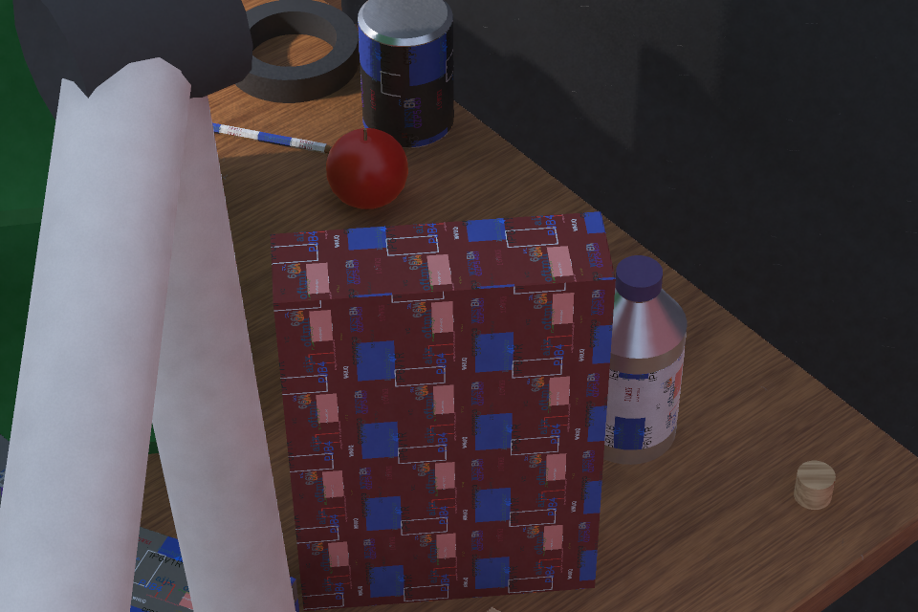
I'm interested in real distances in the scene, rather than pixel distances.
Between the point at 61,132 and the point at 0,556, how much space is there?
164mm

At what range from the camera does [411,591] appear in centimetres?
128.4

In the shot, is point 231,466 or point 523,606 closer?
point 231,466

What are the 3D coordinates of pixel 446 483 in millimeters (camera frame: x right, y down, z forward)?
(-8, 107, 1213)

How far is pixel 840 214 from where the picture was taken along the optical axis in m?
1.575

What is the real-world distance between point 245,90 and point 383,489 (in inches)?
21.78

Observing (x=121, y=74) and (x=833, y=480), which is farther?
(x=833, y=480)

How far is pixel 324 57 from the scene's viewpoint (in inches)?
65.34

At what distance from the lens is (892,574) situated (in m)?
1.744

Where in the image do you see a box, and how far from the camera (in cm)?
[445,405], 116.4 cm

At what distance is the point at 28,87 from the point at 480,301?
0.374m

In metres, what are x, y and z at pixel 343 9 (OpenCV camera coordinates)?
(-0.118, -0.305, 2.065)

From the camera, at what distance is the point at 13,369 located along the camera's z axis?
4.676 ft

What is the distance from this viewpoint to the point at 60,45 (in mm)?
756

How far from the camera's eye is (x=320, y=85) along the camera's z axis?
5.418 feet

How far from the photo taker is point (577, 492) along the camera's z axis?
1231mm

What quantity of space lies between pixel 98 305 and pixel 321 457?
0.475 meters

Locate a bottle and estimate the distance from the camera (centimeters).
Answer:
(644, 364), 130.6 centimeters

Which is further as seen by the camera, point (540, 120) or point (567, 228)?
point (540, 120)
